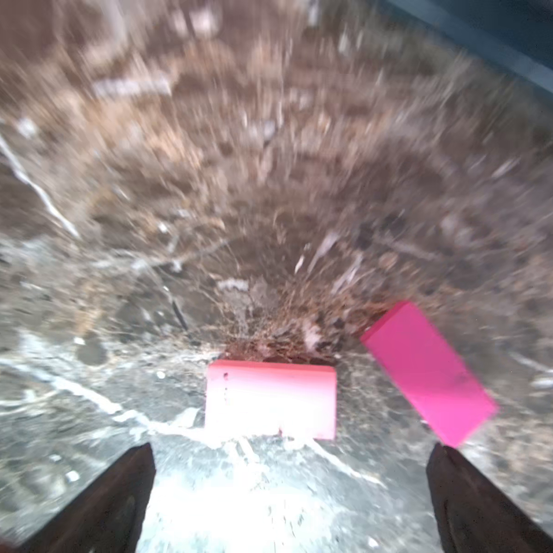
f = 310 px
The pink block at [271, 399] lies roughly 49 mm from the fingertips.
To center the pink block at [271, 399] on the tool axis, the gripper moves 9 mm to the left and 21 mm down.
